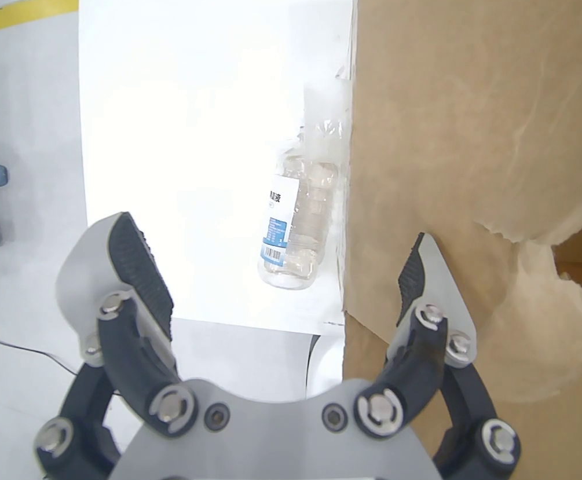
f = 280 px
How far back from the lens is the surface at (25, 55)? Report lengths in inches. 37.2
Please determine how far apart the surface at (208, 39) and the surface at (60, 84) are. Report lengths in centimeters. 109.2
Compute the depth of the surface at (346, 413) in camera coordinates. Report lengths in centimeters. 5.9
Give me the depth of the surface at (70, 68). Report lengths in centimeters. 93.7
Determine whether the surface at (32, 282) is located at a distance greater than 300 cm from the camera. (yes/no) no
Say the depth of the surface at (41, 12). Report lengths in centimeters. 90.1
